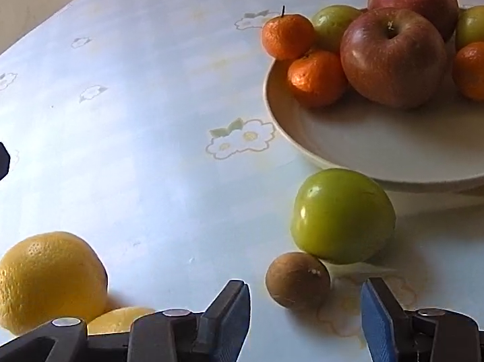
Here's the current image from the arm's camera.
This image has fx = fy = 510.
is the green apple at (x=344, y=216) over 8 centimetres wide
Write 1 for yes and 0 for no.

0

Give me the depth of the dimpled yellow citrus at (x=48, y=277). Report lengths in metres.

About 0.207 metres.

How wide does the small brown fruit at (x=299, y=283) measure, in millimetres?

Something like 29 millimetres.

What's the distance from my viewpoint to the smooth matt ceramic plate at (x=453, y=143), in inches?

Estimated at 11.6 inches.

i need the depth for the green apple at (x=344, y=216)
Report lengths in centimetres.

Depth: 22.3 centimetres.

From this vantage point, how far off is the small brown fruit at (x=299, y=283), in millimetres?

The camera is 219 millimetres from the small brown fruit at (x=299, y=283).

